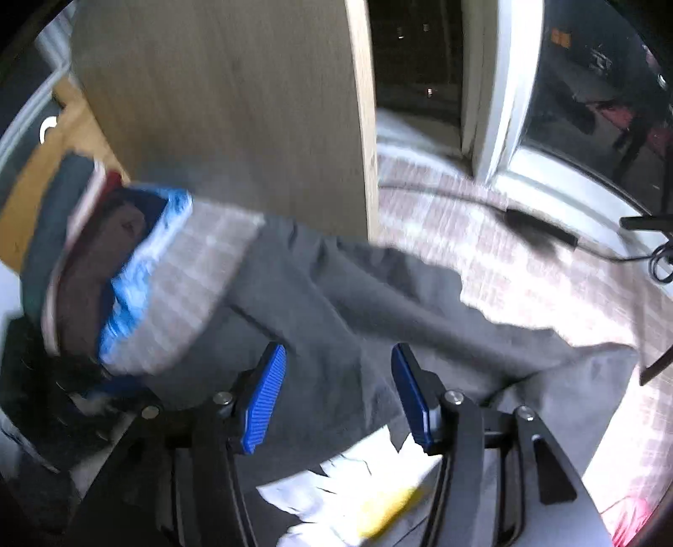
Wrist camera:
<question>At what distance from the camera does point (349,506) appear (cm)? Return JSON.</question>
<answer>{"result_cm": 14.2}</answer>
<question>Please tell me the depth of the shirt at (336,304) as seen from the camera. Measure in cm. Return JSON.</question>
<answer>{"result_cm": 19.6}</answer>
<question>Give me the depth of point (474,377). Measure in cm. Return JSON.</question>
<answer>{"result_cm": 16.0}</answer>
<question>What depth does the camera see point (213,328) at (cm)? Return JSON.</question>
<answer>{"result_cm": 21.2}</answer>
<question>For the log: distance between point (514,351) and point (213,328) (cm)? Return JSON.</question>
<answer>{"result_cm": 24.6}</answer>
